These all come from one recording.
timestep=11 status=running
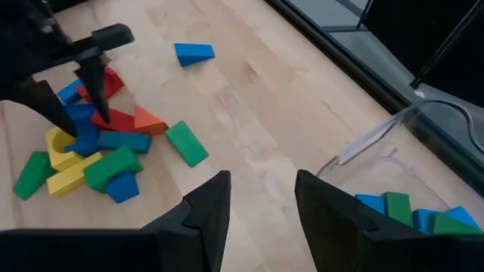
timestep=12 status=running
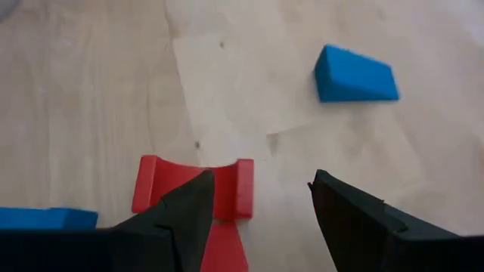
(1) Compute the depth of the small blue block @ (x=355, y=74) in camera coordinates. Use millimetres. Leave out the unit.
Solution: 161
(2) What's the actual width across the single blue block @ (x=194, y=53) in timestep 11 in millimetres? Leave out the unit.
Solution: 32
